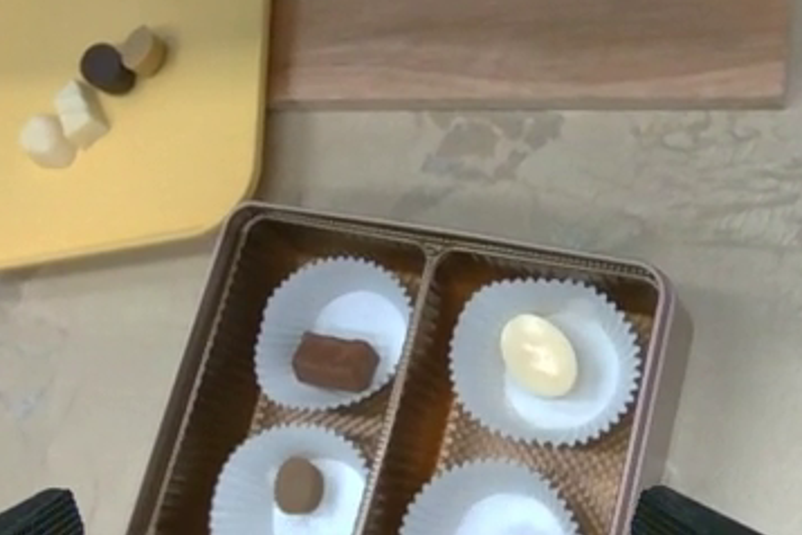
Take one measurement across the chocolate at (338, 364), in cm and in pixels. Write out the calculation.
True span ≈ 3.7 cm
Opposite edges: (295, 357), (375, 370)
Span in pixels = √((375 - 295)² + (370 - 357)²) = 81 px
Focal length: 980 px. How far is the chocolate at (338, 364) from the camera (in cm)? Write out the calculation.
Distance = focal length × true span / span in pixels = 980 × 3.7 / 81 = 44.8 cm
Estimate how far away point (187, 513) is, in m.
0.431
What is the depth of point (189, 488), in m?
0.432
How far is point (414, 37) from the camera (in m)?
0.485
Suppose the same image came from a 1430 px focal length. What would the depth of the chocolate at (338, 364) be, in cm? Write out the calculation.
Distance = focal length × true span / span in pixels = 1430 × 3.7 / 81 = 65.3 cm
